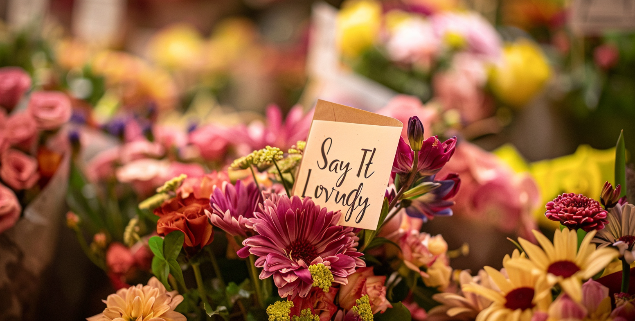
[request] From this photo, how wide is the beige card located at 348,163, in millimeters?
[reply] I'd say 66mm.
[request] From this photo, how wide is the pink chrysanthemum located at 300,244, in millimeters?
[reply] I'd say 84mm.
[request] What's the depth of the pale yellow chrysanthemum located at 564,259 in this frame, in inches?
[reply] Roughly 16in from the viewpoint.
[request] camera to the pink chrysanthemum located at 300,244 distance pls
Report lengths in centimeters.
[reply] Looks like 43cm.
